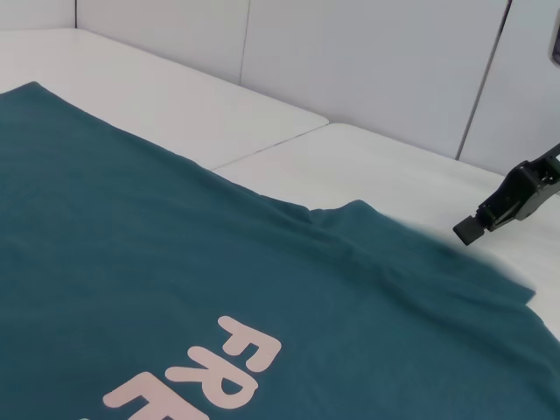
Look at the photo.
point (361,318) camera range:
0.391 m
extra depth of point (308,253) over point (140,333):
0.117 m
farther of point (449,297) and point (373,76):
point (373,76)
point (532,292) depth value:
0.461 m
